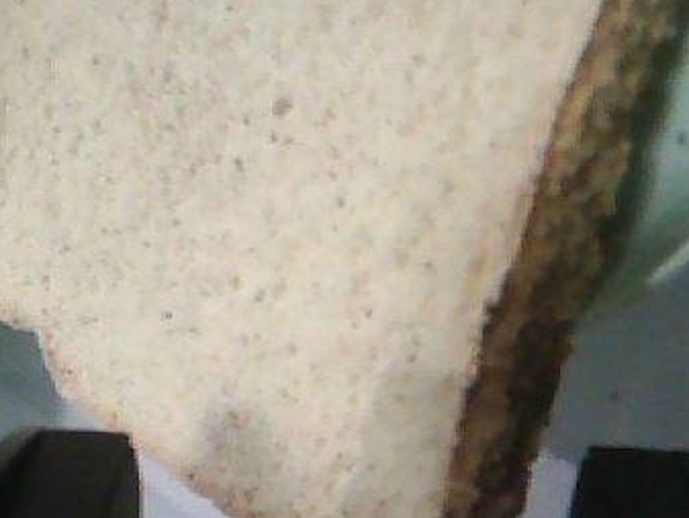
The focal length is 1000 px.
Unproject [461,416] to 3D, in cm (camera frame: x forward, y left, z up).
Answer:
(11.8, -1.4, -1.9)

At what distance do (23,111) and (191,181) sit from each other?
47mm

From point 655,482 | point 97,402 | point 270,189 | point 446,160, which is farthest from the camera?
point 97,402

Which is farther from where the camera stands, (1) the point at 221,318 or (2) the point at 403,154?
(1) the point at 221,318

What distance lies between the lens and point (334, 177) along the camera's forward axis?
0.137 metres

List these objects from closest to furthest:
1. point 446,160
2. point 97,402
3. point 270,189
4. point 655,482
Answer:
point 655,482, point 446,160, point 270,189, point 97,402

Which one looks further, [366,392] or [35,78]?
[35,78]

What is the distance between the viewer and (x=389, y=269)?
0.128 meters

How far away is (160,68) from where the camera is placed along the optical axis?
0.161 meters

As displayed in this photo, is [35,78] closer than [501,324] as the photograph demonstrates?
No

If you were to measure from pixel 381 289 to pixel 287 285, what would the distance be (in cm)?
1.8

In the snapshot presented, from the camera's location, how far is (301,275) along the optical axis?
14.0cm

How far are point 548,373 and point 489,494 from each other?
1.6 centimetres

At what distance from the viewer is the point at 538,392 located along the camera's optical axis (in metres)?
0.121

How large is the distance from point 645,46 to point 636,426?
60mm

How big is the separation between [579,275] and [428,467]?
3.0 cm

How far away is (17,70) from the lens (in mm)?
186

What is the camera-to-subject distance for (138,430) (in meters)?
0.165

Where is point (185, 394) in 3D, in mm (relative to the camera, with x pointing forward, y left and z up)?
(157, 25, -21)

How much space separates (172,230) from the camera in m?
0.160

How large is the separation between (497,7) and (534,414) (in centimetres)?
4.9

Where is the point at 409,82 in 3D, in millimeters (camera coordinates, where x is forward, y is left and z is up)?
(128, -8, 22)

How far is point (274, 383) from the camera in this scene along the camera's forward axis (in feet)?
0.468
